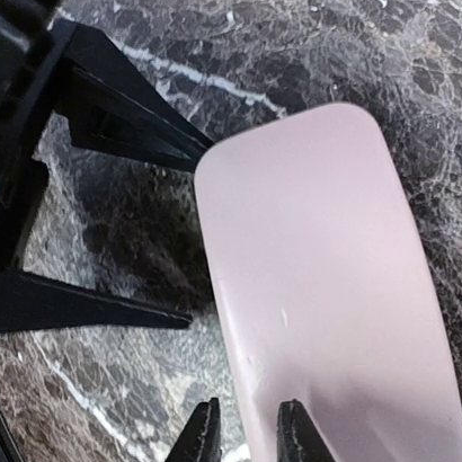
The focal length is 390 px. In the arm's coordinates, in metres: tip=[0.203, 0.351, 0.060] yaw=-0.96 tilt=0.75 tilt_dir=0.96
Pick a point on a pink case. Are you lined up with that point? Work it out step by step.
Pink case: pixel (331, 321)
Spot straight below the gripper: (268, 403)
Gap right in the image ≈ 0.019 m
Gap up in the image ≈ 0.026 m
Image right, in the arm's axes = (cos(yaw), sin(yaw)) = (cos(-0.96), sin(-0.96)) = (0.574, -0.819)
Image up, in the arm's axes = (-sin(yaw), cos(yaw)) = (0.819, 0.574)
Move = gap right × image right + gap up × image up = 0.019 × (0.574, -0.819) + 0.026 × (0.819, 0.574) = (0.032, -0.001) m
New position = tip + move = (0.203, 0.351) + (0.032, -0.001) = (0.235, 0.350) m
Length of the move = √(0.032² + (-0.001)²) = 0.032 m
Lined up (within 0.02 m)? 0.032 ≥ 0.02, so no
